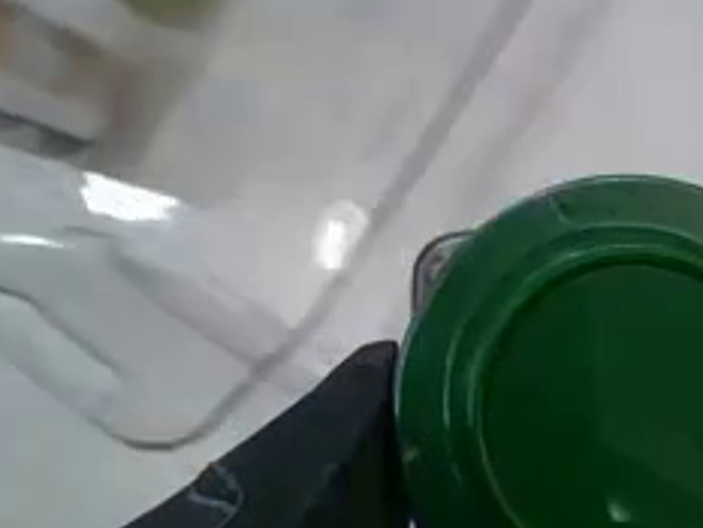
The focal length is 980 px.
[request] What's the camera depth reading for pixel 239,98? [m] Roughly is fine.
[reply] about 0.45 m
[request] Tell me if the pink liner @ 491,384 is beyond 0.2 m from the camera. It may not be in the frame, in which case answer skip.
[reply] skip
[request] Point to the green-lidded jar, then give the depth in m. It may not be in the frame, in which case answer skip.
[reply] 629,414, 0.09 m
